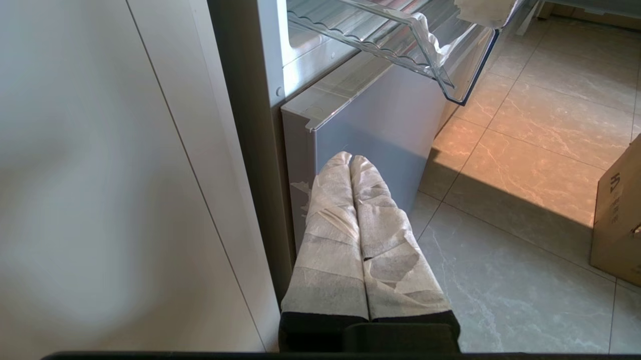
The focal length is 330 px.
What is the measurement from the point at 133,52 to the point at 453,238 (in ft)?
4.00

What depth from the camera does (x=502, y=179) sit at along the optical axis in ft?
4.73

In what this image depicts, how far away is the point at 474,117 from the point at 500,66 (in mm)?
633

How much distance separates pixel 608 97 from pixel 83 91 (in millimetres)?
2519

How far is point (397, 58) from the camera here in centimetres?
37.3

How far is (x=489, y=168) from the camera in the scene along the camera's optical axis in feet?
4.86

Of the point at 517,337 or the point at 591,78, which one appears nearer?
the point at 517,337

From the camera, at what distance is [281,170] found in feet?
1.48

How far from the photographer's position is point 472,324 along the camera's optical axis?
40.26 inches

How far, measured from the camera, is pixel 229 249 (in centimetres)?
47.5

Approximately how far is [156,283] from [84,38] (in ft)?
0.88

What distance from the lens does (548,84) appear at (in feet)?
6.44

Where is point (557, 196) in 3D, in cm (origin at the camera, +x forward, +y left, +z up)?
(138.1, -101.5, -5.9)

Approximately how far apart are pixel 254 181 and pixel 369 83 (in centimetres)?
21.8

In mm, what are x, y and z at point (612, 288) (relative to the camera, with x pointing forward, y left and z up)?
(1114, -1010, -364)

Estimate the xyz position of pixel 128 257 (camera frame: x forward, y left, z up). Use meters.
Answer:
(0.323, 0.188, -0.074)

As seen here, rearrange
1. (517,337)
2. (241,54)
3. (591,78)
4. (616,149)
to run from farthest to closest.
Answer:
(591,78) → (616,149) → (517,337) → (241,54)

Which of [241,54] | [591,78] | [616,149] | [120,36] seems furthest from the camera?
[591,78]

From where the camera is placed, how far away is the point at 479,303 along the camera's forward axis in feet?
3.50

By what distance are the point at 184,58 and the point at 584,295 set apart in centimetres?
138.9

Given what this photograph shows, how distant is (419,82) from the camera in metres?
0.61

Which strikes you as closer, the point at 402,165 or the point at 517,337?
the point at 402,165

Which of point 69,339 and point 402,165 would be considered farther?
point 402,165
